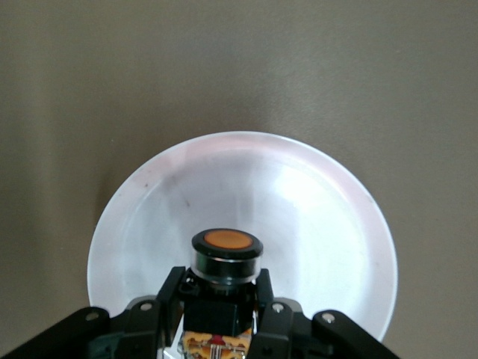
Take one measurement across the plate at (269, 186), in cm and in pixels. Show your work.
Real size ~ 17.0 cm
Edges: (101, 216), (393, 243)
Size in the image = sqrt((393 - 101)**2 + (243 - 216)**2) = 293 px
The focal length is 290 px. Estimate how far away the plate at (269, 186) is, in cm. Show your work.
Distance from the camera = focal length * real size / size in the image = 290 * 17.0 / 293 = 16.8 cm
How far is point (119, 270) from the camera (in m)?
0.179
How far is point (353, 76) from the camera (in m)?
0.169
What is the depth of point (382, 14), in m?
0.164
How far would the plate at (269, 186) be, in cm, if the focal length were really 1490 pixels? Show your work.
Distance from the camera = focal length * real size / size in the image = 1490 * 17.0 / 293 = 86.5 cm
